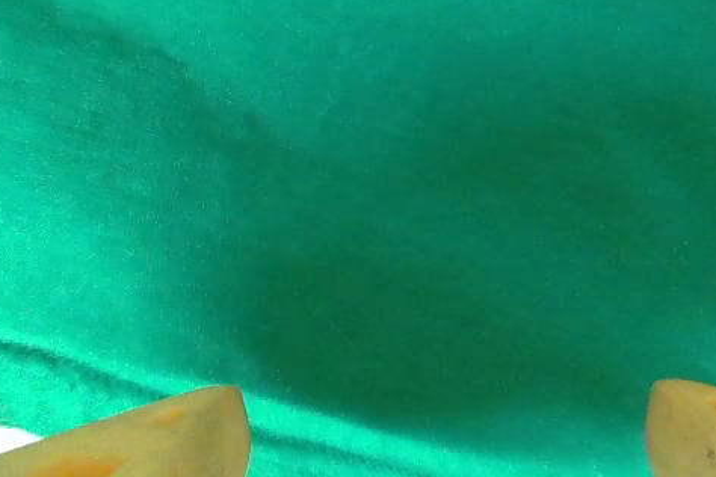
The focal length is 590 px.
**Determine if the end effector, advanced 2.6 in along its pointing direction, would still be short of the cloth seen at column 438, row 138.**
no

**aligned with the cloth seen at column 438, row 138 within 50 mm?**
yes

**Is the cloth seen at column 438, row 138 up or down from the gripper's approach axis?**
up

